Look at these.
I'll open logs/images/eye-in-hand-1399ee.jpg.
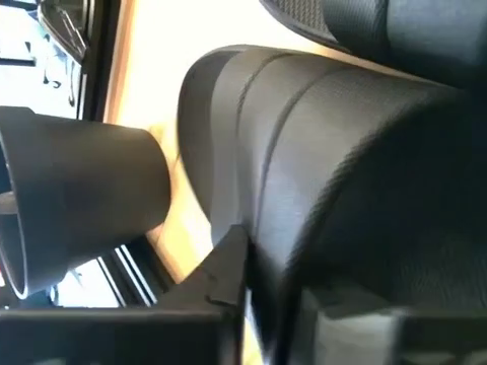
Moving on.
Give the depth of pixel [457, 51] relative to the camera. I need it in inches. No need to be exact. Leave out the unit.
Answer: 3
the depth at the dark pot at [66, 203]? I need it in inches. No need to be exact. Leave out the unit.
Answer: 6
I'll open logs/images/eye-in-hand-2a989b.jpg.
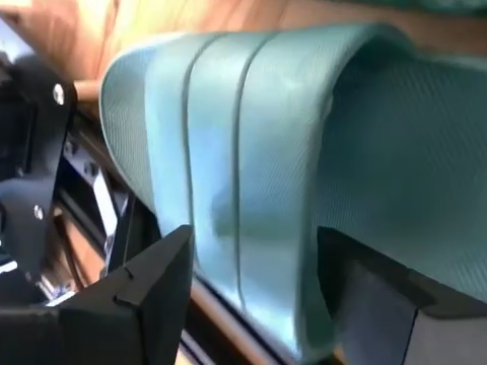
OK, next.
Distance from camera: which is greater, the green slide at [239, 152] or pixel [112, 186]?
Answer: pixel [112, 186]
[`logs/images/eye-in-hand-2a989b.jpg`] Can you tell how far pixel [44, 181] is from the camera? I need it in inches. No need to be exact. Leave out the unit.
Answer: 9
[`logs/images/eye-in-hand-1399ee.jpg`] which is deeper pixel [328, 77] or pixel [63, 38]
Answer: pixel [63, 38]
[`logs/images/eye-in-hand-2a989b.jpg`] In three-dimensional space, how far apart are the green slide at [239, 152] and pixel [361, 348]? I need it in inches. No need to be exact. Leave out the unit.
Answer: 2
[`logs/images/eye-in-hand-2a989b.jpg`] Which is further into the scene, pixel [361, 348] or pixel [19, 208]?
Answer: pixel [19, 208]
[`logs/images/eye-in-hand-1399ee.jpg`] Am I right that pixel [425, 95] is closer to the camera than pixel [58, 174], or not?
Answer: Yep
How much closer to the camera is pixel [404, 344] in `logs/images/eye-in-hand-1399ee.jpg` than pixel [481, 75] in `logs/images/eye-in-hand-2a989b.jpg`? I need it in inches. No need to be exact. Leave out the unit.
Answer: 2
